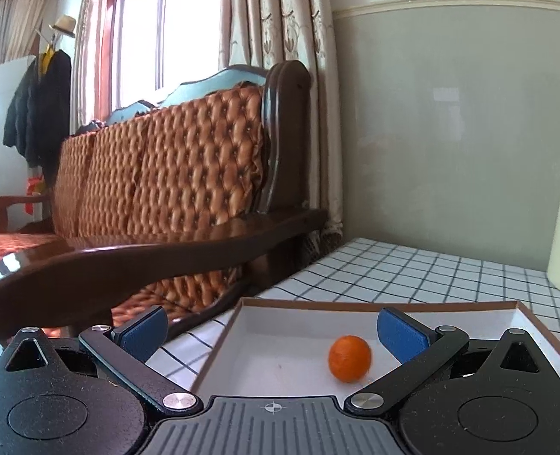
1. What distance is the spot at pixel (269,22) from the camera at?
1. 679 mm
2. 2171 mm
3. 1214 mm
1. 679 mm
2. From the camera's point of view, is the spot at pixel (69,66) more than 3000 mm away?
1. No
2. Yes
1. No
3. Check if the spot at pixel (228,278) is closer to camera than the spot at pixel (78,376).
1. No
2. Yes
1. No
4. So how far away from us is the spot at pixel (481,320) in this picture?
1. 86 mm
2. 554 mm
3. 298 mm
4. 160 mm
3. 298 mm
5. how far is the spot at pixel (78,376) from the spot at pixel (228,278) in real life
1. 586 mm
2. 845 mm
1. 586 mm
